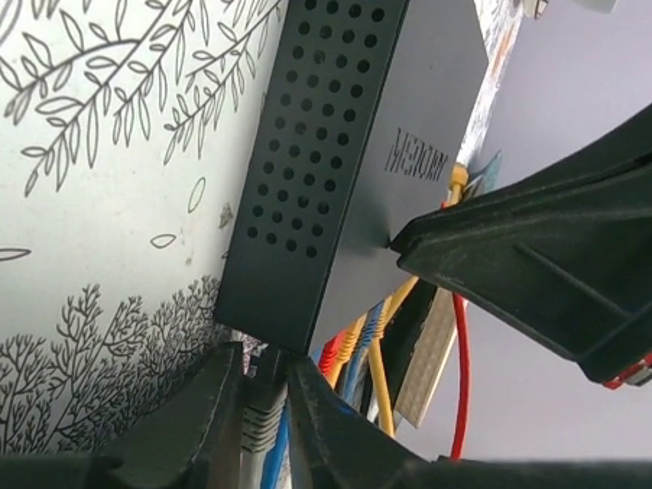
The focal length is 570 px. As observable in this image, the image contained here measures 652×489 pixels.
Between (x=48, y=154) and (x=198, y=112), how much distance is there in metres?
0.036

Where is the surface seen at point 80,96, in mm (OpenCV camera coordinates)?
(-33, -20, 75)

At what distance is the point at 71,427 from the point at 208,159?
2.21 inches

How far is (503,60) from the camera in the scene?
57.8 centimetres

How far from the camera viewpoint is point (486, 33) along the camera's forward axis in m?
0.411

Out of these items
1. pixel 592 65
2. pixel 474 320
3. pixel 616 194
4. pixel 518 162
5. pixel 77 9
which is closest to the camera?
pixel 77 9

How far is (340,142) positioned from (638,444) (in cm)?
78.5

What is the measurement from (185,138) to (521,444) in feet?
2.719

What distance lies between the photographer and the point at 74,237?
0.267 feet

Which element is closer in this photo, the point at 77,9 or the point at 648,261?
the point at 77,9

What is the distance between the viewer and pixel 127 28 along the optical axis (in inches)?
3.15

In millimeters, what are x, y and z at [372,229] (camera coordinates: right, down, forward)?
(12, -4, 150)

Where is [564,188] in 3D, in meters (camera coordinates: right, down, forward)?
(0.073, -0.017, 0.185)

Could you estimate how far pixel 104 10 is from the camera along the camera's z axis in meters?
0.075

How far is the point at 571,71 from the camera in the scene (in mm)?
646

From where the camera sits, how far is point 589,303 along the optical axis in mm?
204

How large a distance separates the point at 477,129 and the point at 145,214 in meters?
0.512

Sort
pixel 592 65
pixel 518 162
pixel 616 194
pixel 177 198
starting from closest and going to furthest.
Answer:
pixel 177 198 → pixel 616 194 → pixel 592 65 → pixel 518 162

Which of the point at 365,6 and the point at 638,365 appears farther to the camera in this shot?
the point at 638,365

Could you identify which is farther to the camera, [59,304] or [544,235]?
[544,235]

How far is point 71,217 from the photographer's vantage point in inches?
3.14

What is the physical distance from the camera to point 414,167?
17.1 centimetres
